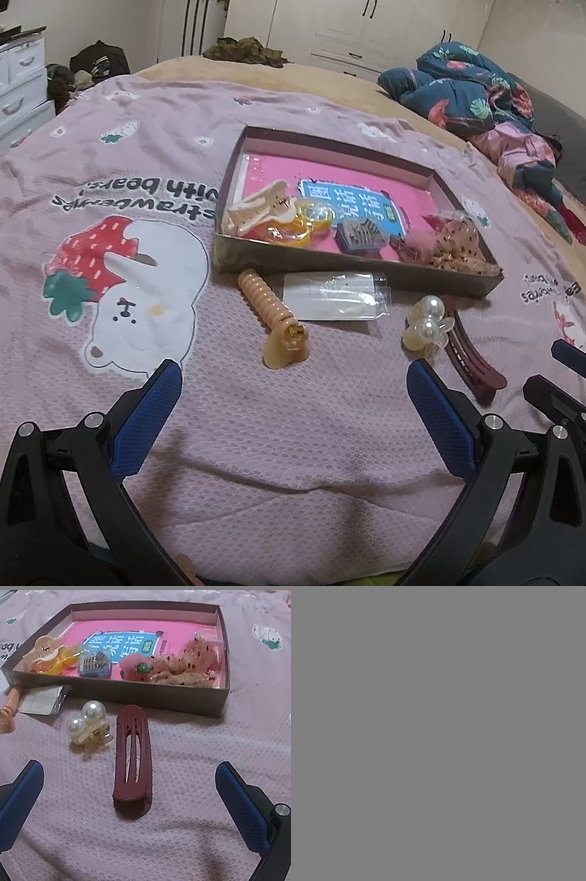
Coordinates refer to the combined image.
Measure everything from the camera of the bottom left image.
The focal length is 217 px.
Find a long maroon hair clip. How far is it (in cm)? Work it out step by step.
Location: (132, 755)
Edge pixels: (115, 761), (152, 762)
Size in pixels = sqrt((152 - 115)**2 + (762 - 761)**2) = 37 px
Physical size ~ 3.4 cm
Depth = focal length * physical size / size in pixels = 217 * 3.4 / 37 = 19.9 cm
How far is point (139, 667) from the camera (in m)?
0.244
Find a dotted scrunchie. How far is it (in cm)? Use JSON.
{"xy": [184, 664], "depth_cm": 24.5}
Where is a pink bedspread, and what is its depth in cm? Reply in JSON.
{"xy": [255, 755], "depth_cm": 17.4}
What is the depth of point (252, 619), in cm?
34.8
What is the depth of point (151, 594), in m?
0.470
